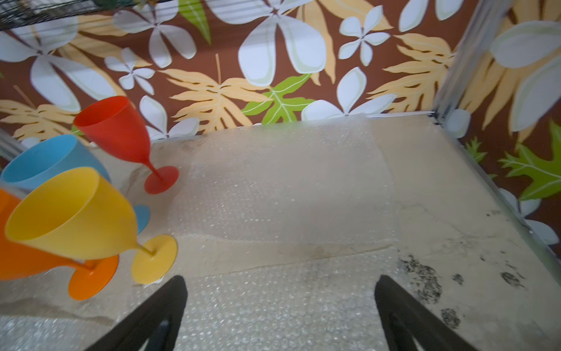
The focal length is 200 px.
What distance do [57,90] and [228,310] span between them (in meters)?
0.632

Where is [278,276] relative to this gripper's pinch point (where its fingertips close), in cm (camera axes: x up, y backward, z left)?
(-8.5, -18.8, 0.1)

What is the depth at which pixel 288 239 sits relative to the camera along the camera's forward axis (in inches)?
12.39

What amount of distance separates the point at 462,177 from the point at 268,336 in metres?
0.392

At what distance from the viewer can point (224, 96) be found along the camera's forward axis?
48.6 cm

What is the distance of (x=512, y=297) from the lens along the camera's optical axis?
0.770ft

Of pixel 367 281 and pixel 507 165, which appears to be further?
pixel 507 165

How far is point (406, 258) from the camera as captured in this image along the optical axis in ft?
0.904

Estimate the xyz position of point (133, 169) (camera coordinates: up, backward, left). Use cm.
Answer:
(1.2, -47.5, 35.3)

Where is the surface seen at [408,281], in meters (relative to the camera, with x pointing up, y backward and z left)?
(-0.131, -0.258, -0.170)

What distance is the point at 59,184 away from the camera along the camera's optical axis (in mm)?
223

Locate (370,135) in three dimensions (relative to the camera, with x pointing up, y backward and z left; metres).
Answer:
(0.081, -0.432, -0.199)

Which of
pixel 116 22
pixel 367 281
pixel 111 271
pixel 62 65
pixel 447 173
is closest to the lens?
pixel 367 281

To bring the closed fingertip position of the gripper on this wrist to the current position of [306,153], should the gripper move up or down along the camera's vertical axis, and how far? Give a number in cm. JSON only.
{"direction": "up", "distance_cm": 9.4}

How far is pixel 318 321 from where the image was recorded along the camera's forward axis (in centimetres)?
24.4

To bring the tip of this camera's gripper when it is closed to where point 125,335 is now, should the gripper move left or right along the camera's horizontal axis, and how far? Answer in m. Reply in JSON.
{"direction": "left", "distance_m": 0.048}

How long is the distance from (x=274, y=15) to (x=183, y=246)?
42.2 centimetres

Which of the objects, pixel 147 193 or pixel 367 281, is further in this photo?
pixel 147 193

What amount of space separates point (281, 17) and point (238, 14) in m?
0.081

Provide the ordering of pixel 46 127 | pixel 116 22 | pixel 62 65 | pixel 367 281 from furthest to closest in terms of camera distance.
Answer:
1. pixel 46 127
2. pixel 62 65
3. pixel 116 22
4. pixel 367 281

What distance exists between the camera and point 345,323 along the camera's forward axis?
23.9 centimetres

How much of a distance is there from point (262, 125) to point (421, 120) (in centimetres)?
37.3

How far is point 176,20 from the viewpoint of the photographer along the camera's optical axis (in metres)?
0.378

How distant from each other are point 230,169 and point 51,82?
0.473 metres

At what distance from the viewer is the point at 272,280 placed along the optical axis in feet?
0.921

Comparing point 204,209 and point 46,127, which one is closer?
point 204,209

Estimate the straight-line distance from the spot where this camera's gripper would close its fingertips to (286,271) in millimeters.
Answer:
208
